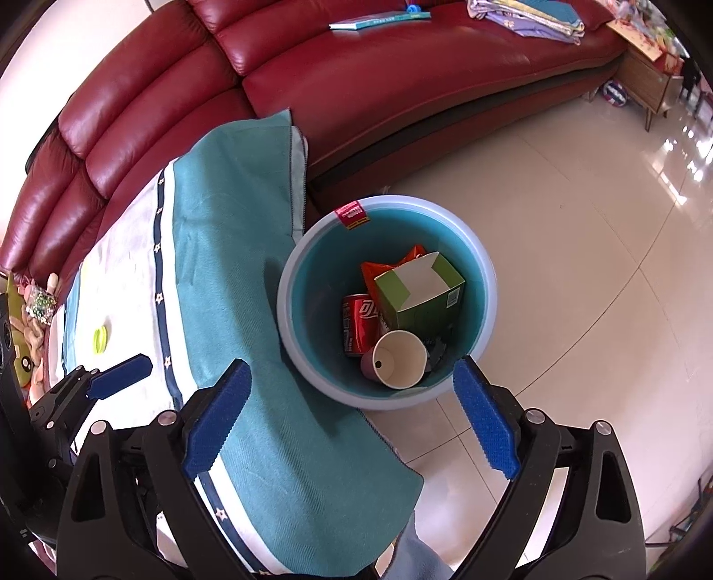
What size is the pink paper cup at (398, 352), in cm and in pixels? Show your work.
Physical size ~ 7.2 cm
Endpoints: (384, 384), (408, 332)
Size in pixels = sqrt((408 - 384)**2 + (384 - 332)**2) = 57 px
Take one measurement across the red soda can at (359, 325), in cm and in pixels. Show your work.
Physical size ~ 5.8 cm
Endpoints: (342, 326), (379, 324)
Size in pixels = sqrt((379 - 342)**2 + (326 - 324)**2) = 37 px
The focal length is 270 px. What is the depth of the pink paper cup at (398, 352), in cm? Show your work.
Distance from the camera = focal length * physical size / size in pixels = 270 * 7.2 / 57 = 34.1 cm
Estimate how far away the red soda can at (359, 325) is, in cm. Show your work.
Distance from the camera = focal length * physical size / size in pixels = 270 * 5.8 / 37 = 42.3 cm
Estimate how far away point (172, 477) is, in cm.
4.4
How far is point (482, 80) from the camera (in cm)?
45.6
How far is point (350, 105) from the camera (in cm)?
45.2
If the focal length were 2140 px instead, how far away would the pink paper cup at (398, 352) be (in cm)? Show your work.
Distance from the camera = focal length * physical size / size in pixels = 2140 * 7.2 / 57 = 270.3 cm
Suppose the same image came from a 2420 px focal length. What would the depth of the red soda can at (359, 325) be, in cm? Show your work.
Distance from the camera = focal length * physical size / size in pixels = 2420 * 5.8 / 37 = 379.4 cm
